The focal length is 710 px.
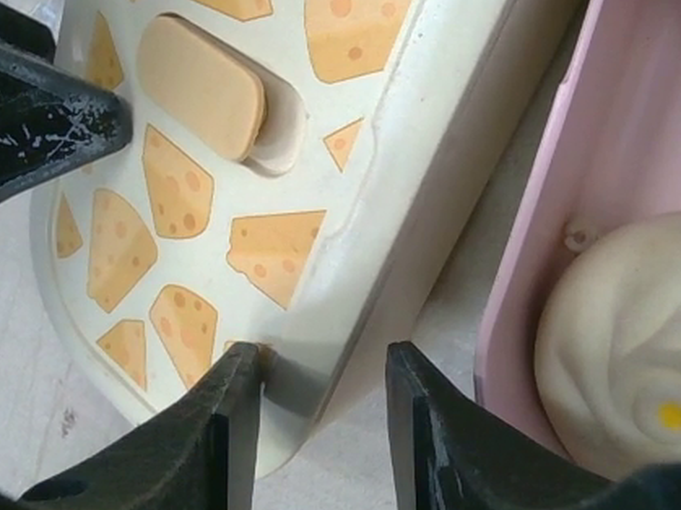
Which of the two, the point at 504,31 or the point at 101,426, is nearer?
the point at 504,31

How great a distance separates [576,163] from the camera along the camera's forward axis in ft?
0.424

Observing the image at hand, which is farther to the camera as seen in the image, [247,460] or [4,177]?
[4,177]

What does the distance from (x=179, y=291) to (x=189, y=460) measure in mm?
79

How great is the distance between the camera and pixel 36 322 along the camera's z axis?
281mm

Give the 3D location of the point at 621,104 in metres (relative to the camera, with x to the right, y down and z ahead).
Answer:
(0.055, -0.030, 0.139)

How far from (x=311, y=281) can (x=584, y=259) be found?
1.99 inches

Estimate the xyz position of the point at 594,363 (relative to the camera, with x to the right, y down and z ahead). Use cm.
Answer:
(4.3, 1.8, 12.0)

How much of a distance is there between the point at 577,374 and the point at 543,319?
0.012 meters

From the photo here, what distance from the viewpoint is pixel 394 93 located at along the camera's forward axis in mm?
120

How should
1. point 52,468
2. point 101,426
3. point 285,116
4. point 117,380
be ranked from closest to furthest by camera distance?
1. point 285,116
2. point 117,380
3. point 101,426
4. point 52,468

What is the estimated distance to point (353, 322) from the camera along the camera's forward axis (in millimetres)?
135

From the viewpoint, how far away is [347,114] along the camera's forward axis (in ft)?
0.413

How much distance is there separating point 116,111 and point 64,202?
0.131 feet

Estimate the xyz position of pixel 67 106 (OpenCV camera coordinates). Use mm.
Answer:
(-54, -29, 138)

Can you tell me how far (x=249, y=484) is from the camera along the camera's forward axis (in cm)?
12.1

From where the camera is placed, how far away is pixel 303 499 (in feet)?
0.724

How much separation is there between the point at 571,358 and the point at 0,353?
257 mm

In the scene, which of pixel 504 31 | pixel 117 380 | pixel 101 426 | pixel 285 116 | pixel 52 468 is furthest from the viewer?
pixel 52 468

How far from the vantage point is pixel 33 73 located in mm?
131

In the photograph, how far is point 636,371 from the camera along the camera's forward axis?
0.115m

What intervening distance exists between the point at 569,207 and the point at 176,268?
85 millimetres

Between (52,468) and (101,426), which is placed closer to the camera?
(101,426)
